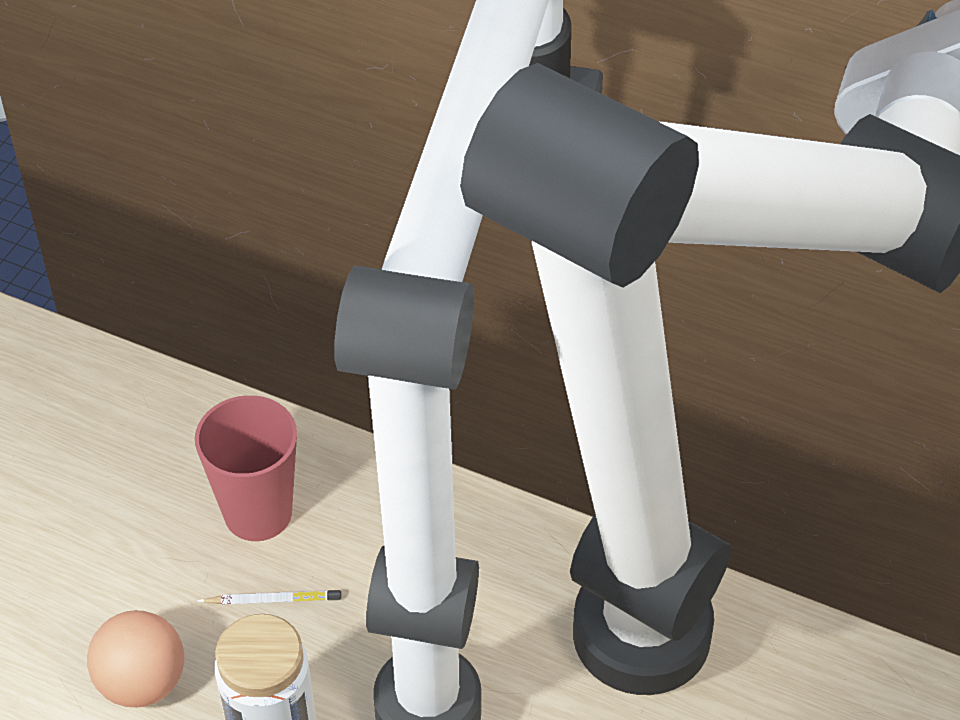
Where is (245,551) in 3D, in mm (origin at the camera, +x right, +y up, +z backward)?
(-174, -142, -1441)

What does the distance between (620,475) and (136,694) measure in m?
0.405

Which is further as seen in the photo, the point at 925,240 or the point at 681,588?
the point at 681,588

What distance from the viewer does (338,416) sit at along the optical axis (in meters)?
2.107

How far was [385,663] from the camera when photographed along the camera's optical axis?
1346 millimetres

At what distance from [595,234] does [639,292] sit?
102 millimetres

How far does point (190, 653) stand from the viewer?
54.59 inches

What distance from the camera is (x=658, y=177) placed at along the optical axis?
858 mm

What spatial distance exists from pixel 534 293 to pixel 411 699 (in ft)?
1.925

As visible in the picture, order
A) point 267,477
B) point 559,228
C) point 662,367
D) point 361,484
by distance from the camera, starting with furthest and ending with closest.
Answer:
point 361,484
point 267,477
point 662,367
point 559,228

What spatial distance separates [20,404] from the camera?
1528 millimetres

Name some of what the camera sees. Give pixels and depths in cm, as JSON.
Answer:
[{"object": "pencil", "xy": [275, 597], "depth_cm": 140.8}, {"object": "ball", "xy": [135, 658], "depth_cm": 131.3}]

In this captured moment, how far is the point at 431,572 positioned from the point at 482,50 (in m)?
0.313

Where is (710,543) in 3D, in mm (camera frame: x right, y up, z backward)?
(153, -122, -1289)

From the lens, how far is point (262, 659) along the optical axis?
1.253 m

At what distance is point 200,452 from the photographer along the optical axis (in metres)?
1.377

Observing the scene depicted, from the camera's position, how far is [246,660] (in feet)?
4.109

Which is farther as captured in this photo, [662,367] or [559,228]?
[662,367]
